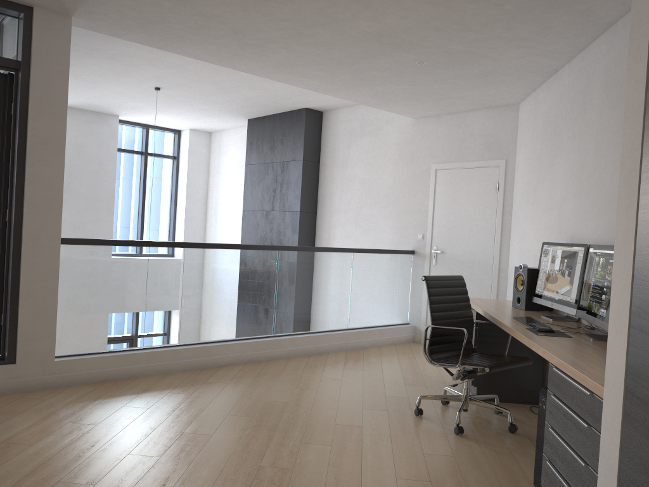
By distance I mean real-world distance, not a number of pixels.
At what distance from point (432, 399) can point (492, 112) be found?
342cm

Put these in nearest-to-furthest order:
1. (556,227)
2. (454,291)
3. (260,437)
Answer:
(260,437) → (454,291) → (556,227)

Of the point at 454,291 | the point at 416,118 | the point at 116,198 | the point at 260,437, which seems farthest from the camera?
the point at 116,198

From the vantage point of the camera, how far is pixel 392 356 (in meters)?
5.91

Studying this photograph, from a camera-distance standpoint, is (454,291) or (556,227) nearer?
(454,291)

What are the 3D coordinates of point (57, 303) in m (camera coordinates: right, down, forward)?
(-1.95, 0.44, 4.10)

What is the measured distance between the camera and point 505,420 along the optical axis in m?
4.00

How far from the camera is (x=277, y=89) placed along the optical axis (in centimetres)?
701

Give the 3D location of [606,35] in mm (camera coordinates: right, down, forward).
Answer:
(1863, -1370, 3709)

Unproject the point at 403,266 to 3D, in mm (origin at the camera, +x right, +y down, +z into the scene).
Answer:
(943, 269, 6714)

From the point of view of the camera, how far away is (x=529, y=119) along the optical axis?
5.41 metres

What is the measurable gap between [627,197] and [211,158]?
367 inches

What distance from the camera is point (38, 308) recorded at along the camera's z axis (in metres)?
4.02

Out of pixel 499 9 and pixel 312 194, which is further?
pixel 312 194

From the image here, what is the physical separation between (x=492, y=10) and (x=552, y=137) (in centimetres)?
158

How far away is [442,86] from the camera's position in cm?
532

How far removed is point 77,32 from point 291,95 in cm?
275

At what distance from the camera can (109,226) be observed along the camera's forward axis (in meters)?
9.48

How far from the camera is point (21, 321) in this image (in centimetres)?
396

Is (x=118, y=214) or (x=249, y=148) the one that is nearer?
(x=249, y=148)

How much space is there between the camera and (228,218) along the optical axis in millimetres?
10063

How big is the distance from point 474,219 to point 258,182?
3.83 metres

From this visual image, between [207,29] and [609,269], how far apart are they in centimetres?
317
